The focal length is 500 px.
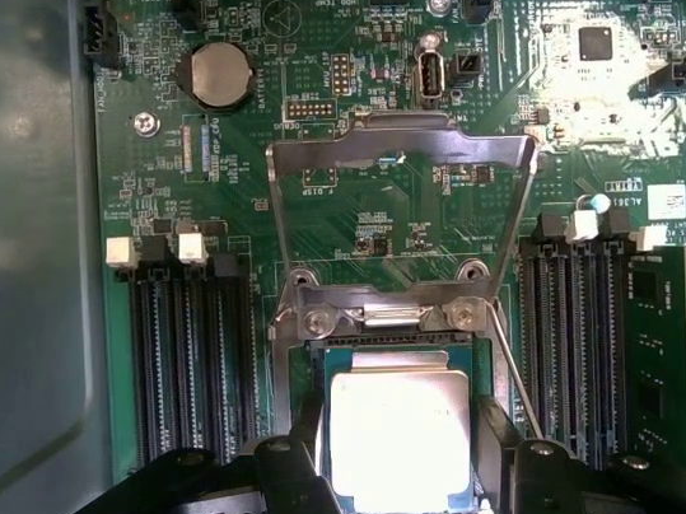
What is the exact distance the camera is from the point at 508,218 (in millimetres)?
161

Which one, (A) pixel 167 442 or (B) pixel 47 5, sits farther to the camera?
(A) pixel 167 442

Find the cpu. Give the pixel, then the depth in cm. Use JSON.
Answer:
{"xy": [400, 430], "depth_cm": 13.5}

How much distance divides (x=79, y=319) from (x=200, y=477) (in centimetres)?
8.3

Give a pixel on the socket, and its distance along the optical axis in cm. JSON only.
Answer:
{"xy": [374, 346], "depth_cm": 15.4}

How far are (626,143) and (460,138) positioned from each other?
0.088m

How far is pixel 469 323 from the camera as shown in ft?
0.516

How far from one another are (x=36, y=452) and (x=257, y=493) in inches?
2.83

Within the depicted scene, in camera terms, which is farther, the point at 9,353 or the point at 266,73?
the point at 266,73

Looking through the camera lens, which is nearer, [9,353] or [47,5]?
[9,353]

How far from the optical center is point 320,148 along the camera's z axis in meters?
0.111

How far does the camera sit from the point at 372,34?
161 millimetres

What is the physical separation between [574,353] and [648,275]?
0.110 feet

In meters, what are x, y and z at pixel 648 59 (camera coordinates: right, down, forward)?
(0.102, -0.066, 0.162)

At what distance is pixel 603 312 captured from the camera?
0.159 meters

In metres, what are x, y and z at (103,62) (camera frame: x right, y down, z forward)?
(-0.075, -0.061, 0.158)

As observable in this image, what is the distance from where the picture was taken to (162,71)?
162 millimetres

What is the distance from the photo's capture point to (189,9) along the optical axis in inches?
5.90

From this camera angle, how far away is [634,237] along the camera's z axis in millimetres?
148

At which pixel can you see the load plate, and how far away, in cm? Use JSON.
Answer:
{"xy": [400, 132], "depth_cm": 10.5}
